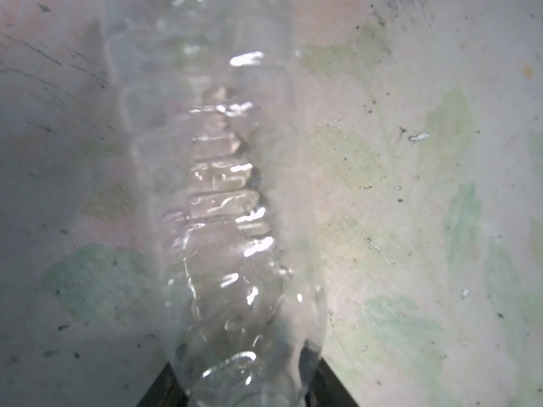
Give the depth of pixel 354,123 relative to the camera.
12.5 cm.
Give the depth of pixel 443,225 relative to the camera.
13.0 cm.
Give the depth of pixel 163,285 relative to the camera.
9.2 cm.
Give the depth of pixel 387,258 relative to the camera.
12.0 cm.
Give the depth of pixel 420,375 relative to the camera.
11.7 cm.
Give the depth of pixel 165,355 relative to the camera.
8.9 cm.
